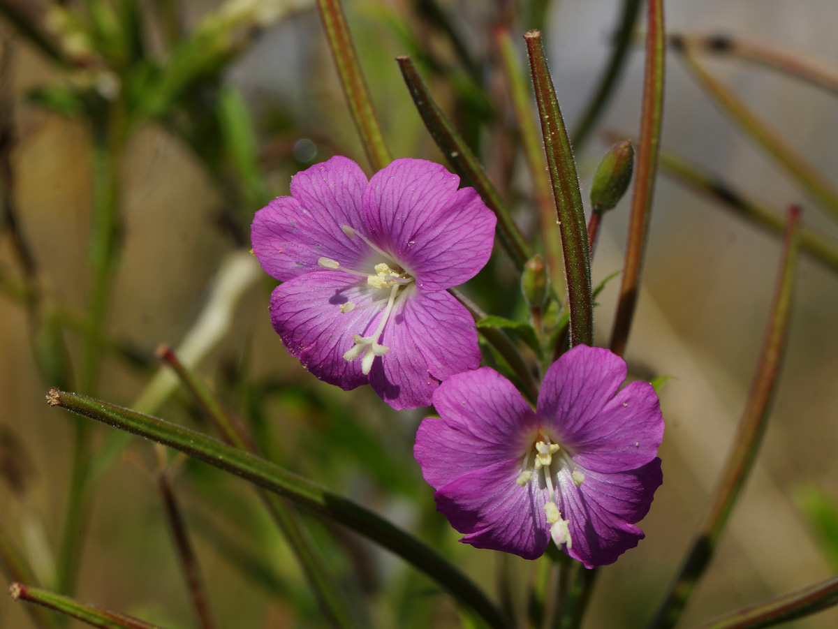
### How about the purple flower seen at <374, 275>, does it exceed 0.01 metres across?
Yes

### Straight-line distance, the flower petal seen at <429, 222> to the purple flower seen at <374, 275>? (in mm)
10 millimetres

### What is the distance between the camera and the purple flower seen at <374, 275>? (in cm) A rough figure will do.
11 centimetres

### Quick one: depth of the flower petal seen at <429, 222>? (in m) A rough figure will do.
0.11 metres

